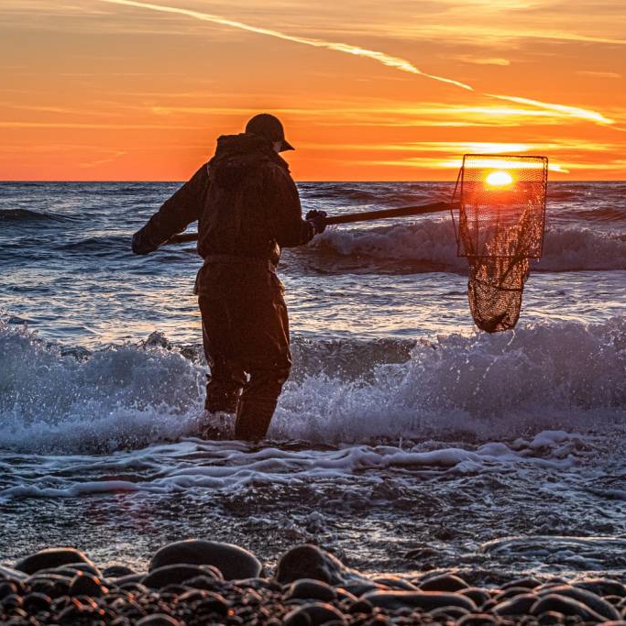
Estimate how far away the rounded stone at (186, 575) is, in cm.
381.6
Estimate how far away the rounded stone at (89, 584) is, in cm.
353.1
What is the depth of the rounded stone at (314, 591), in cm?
359.8
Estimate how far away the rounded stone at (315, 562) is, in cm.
409.8
